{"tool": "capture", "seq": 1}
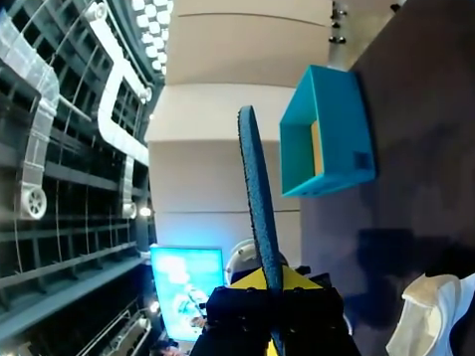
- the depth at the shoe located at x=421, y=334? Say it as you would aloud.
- sixteen centimetres
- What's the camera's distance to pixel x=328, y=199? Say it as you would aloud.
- sixty-five centimetres
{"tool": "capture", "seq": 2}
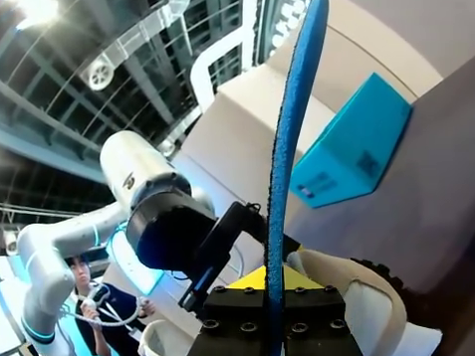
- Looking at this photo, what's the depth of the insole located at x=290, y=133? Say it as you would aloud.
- eight centimetres
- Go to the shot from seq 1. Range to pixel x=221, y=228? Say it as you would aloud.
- two hundred centimetres
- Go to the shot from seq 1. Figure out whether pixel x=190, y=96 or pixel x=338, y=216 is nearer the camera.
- pixel x=338, y=216
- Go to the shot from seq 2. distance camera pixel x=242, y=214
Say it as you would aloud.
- nineteen centimetres
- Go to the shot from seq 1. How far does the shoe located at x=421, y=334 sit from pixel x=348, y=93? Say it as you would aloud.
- fifty-five centimetres
